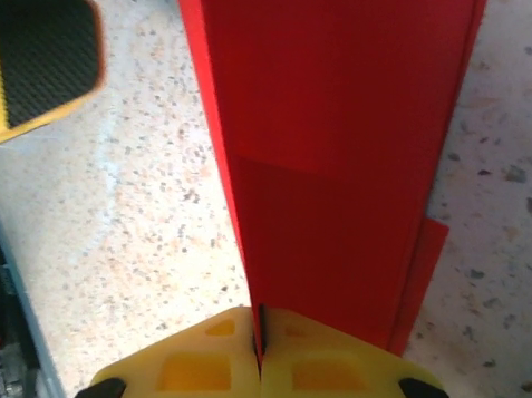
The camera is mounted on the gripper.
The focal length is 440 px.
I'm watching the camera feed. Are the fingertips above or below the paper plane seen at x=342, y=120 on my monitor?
Below.
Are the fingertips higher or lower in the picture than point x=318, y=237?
Lower.
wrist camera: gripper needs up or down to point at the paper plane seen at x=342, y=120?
Up.
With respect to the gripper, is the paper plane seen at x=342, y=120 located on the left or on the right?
Right.
